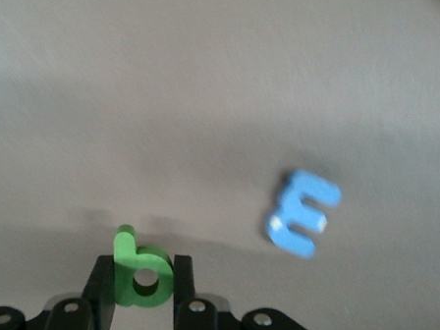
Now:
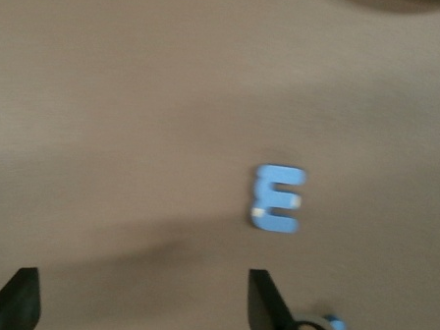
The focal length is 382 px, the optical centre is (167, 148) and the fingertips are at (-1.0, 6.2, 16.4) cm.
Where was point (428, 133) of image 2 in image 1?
out of view
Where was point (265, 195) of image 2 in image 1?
[290, 206]
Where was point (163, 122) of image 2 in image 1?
[201, 87]
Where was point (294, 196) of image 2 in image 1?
[320, 217]
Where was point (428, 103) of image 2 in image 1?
out of view
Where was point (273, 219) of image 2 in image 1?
[289, 236]
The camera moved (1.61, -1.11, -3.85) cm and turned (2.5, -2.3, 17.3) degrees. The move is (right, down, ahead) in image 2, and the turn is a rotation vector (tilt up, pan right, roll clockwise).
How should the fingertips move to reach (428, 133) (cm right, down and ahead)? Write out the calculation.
In image 1: out of view, so can't triangulate
Estimated depth ≈ 21.5 cm
Right of the camera ≈ 14.9 cm
Down from the camera ≈ -0.9 cm
Offset = (right, down, depth) − fingertips = (14.9, -0.9, 21.5) − (-1.0, 6.2, 16.4) = (15.9, -7.1, 5.1) cm
Between the fingers? no
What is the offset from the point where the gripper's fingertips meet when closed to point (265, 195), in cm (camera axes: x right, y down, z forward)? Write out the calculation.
In image 1: (290, 206)
Lens distortion: small
Without the rotation = (290, 206) rotated by (-2.5, 2.3, -17.3) degrees = (322, 181)
Parallax in x = 322 − 265 = 57 px
Pixels from centre = 322 − 167 = 155 px
Depth = (focal length × move right − pixels from centre × move ahead) / parallax = (382 × 1.61 − 155 × (-3.85)) / 57 = (615.02 − (-596.75)) / 57 = 1211.77 / 57 = 21.3 cm
Right of the camera = (x − centre x) × depth / focal length = (265 − 167) × 21.3 / 382 = 5.5 cm
Down from the camera = (y − centre y) × depth / focal length = (195 − 148) × 21.3 / 382 = 2.6 cm
Offset = (right, down, depth) − fingertips = (5.5, 2.6, 21.3) − (-1.0, 6.2, 16.4) = (6.5, -3.6, 4.9) cm
Between the fingers? no
